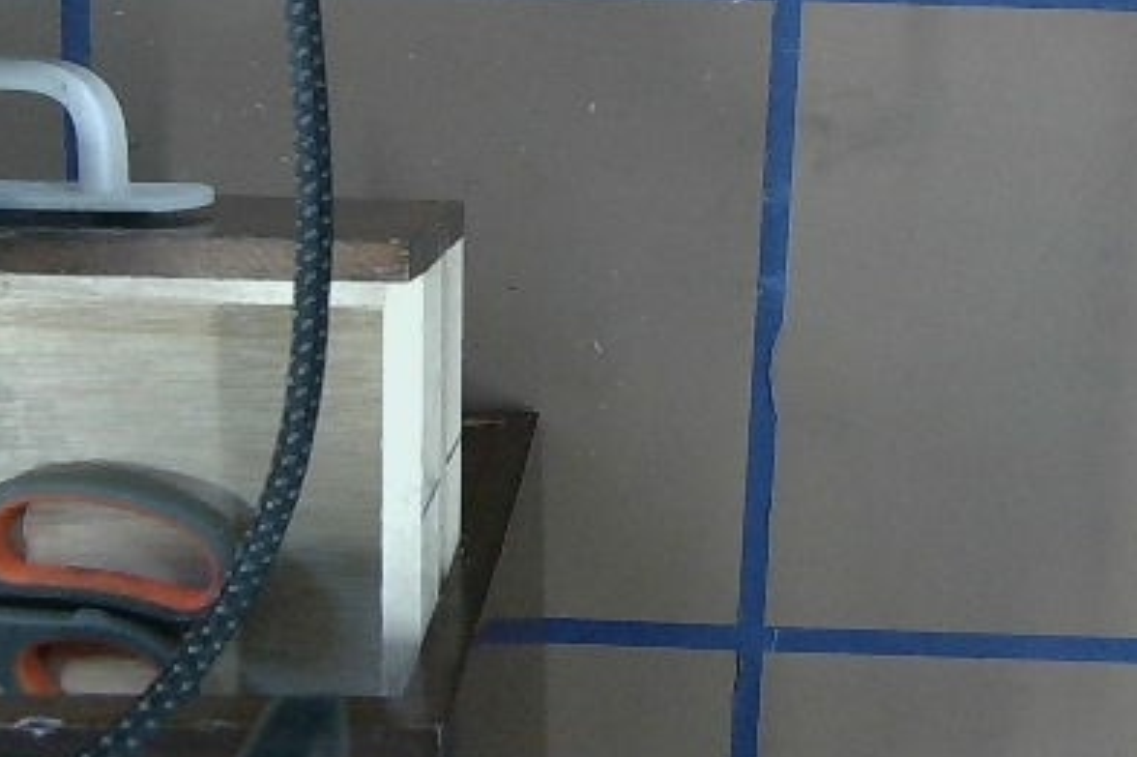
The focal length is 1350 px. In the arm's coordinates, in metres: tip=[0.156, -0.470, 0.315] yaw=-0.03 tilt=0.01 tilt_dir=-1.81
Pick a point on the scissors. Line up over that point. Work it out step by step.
Scissors: at (82, 564)
Where the gripper would land: (690, 291)
Offset right in the image ≈ -0.167 m
Offset up in the image ≈ -0.051 m
Image right, in the arm's axes = (cos(yaw), sin(yaw)) = (cos(-0.03), sin(-0.03)) = (1.000, -0.030)
Image up, in the arm's axes = (-sin(yaw), cos(yaw)) = (0.030, 1.000)
Move = offset right × image right + offset up × image up = -0.167 × (1.000, -0.030) + (-0.051) × (0.030, 1.000) = (-0.169, -0.046) m
Target = tip + move = (0.156, -0.470) + (-0.169, -0.046) = (-0.013, -0.516) m
Distance to move = √((-0.169)² + (-0.046)²) = 0.175 m
Already lined up (within 0.02 m)? 0.175 ≥ 0.02, so no
